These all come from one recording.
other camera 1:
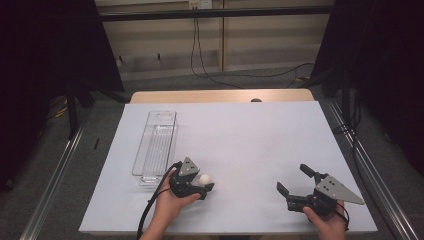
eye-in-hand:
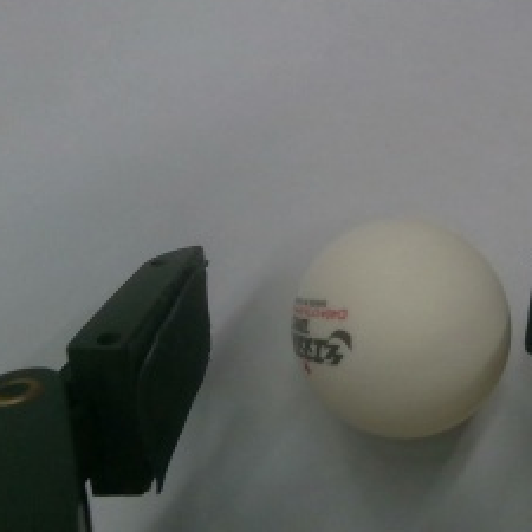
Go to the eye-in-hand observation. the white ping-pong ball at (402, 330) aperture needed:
3.8 centimetres
